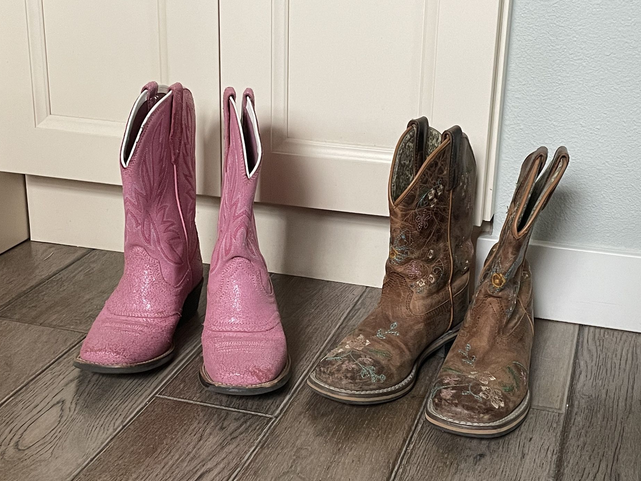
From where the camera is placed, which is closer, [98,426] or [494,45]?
[98,426]

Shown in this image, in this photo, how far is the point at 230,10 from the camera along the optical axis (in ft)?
4.37

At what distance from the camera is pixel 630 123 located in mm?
1238

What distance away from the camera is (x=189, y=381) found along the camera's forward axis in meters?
1.15

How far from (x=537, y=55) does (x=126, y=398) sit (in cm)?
85

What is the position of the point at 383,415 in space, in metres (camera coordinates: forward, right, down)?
(1.07, 0.09, 0.25)

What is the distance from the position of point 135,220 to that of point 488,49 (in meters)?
0.63

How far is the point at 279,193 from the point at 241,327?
1.22 feet

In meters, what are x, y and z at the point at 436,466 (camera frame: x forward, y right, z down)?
(0.96, 0.15, 0.29)

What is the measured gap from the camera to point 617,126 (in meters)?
1.25

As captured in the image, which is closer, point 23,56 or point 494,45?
point 494,45

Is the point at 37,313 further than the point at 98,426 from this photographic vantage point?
Yes

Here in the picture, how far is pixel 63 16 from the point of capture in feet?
4.68

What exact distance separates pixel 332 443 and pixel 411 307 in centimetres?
27

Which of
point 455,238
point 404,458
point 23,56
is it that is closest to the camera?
point 404,458

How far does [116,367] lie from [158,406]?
0.32 ft

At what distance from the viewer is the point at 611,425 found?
1.05m

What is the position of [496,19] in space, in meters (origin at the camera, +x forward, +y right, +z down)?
(1.21, 0.28, -0.35)

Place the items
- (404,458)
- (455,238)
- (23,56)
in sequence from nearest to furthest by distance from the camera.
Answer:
(404,458), (455,238), (23,56)

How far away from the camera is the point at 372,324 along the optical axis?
46.4 inches

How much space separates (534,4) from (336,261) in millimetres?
594

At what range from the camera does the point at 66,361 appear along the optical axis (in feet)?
3.93

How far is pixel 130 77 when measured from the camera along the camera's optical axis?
4.71 feet
